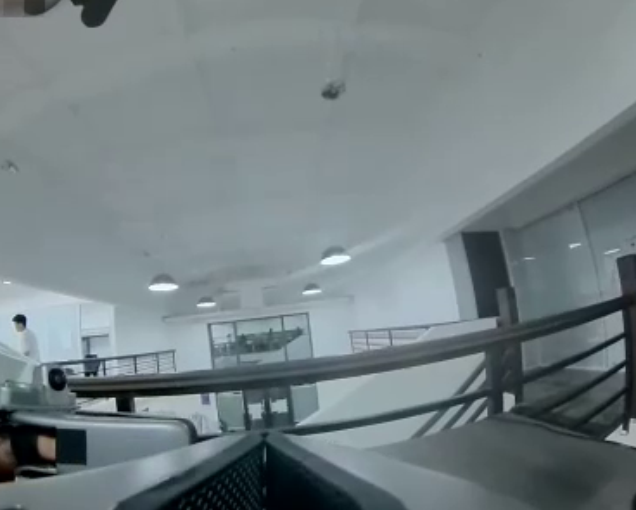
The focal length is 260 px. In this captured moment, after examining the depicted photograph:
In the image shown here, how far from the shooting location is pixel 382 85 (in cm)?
292.7

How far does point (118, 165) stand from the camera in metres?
3.004

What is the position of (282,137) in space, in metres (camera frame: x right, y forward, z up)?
(-0.430, 3.474, 1.583)

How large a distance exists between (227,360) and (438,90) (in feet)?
25.749

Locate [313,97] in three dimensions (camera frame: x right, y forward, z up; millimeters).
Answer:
(1, 2969, 1830)

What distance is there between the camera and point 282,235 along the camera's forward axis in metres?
6.108

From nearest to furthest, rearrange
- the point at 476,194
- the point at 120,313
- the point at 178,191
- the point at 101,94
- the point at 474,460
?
1. the point at 474,460
2. the point at 101,94
3. the point at 476,194
4. the point at 178,191
5. the point at 120,313

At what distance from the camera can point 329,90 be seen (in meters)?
2.047

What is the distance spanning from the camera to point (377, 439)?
209.3 centimetres

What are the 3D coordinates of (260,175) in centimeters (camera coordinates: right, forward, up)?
(-87.5, 409.6, 127.2)

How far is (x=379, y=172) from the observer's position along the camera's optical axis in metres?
4.601

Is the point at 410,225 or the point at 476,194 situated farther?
the point at 410,225

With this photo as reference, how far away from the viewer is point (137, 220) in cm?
426.6

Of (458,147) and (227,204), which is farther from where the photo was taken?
(227,204)

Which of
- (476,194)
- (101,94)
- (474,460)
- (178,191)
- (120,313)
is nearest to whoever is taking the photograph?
(474,460)

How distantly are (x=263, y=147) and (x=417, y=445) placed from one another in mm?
3717

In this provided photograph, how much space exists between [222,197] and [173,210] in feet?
3.073

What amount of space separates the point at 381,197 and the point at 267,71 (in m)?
3.332

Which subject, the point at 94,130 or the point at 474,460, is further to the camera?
the point at 94,130

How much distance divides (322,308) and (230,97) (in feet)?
21.750

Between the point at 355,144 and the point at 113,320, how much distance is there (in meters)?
6.061

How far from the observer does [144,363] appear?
18.080 ft

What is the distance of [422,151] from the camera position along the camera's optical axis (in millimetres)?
3810
